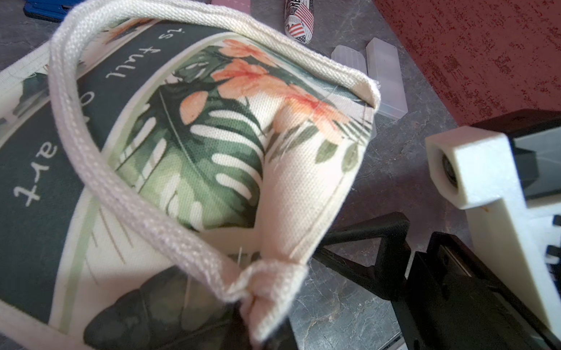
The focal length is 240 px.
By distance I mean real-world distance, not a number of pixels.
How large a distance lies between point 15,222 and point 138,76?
0.264ft

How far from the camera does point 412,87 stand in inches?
23.94

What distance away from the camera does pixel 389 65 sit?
1.836ft

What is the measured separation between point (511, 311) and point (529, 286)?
15mm

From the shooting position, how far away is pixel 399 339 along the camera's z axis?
351 millimetres

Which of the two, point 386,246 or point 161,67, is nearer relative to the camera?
point 161,67

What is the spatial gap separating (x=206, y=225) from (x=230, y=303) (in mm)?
26

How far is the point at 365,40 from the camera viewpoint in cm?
61.0

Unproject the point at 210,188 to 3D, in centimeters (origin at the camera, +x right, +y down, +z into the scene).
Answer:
(-2.8, 0.5, 9.3)

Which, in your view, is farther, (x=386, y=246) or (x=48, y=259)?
(x=386, y=246)

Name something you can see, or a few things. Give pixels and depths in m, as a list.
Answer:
- canvas bag [176,123]: 0.102 m
- handle [63,67]: 0.113 m

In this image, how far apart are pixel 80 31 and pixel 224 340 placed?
169 millimetres

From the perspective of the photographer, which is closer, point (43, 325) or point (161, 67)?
point (43, 325)

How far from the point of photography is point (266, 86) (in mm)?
110

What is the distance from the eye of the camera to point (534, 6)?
523 mm

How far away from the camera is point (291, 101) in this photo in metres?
0.104

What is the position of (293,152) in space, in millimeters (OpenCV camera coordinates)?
(4, -8, 90)

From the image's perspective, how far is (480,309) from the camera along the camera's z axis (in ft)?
0.424
